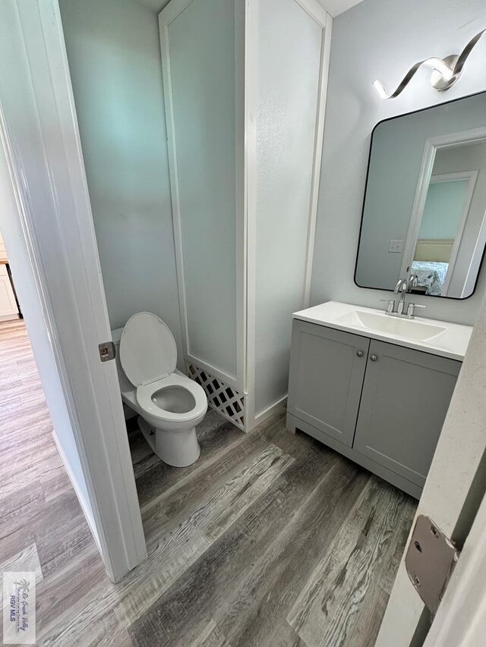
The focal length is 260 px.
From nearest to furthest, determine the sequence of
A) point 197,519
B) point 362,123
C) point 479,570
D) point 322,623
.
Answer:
point 479,570, point 322,623, point 197,519, point 362,123

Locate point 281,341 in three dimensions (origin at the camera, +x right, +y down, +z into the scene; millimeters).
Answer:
(281, 134, 1941)

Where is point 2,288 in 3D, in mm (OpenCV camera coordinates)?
(-3333, -484, 3670)

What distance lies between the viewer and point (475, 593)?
237 millimetres

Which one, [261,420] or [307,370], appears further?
[261,420]

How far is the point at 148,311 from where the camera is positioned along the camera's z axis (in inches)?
76.5

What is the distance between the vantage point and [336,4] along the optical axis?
4.81ft

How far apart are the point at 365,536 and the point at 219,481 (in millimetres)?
759

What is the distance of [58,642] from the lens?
3.01ft

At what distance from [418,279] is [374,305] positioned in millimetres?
287

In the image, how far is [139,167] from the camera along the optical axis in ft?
5.51

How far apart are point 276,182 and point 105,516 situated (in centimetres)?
178

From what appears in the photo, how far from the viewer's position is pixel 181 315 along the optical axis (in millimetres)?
2143

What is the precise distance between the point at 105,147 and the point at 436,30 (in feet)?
5.86

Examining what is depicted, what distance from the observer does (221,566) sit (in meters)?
1.12

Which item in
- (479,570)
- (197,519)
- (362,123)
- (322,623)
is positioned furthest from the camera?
(362,123)

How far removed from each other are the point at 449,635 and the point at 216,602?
111 centimetres

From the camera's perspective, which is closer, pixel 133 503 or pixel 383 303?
pixel 133 503

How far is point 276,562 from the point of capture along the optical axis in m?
1.13

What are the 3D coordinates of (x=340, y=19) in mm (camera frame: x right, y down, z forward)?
(569, -1777, 1544)

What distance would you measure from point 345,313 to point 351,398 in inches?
20.4

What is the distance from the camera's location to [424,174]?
1436 millimetres

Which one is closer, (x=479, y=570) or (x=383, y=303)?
(x=479, y=570)
